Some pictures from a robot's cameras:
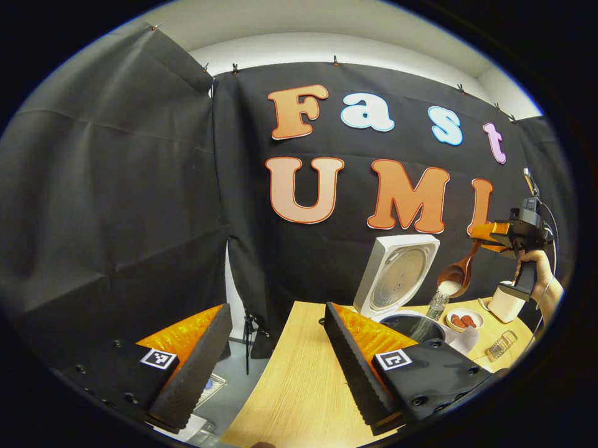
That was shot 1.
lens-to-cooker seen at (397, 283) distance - 45.0 cm
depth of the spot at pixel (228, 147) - 86.0 cm
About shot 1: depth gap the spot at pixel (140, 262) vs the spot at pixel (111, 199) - 7.8 cm
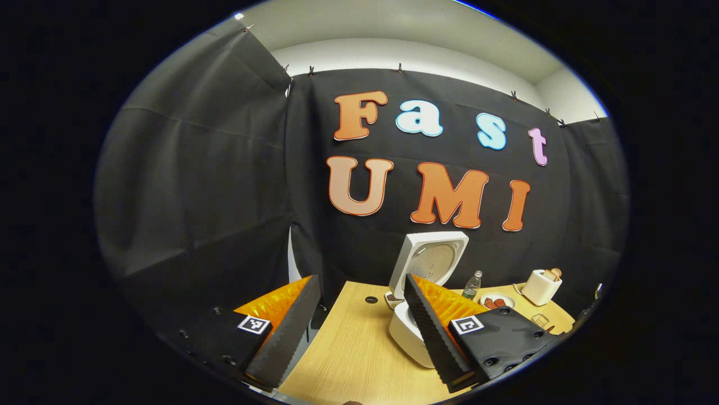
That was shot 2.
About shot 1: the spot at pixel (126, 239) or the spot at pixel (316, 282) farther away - The spot at pixel (316, 282)
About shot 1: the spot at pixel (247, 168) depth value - 90.4 cm
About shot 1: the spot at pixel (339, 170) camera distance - 78.0 cm
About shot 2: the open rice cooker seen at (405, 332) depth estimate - 34.9 cm
